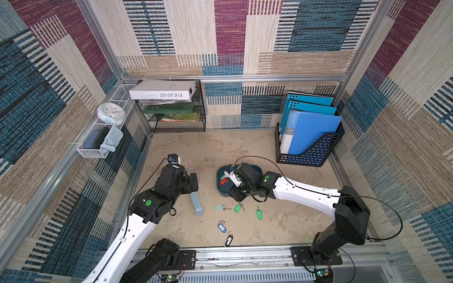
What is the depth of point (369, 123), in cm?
84.2
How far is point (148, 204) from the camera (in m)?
0.461
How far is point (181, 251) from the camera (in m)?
0.766
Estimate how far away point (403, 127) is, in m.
0.673
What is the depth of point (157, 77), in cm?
94.4
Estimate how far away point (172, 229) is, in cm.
83.5
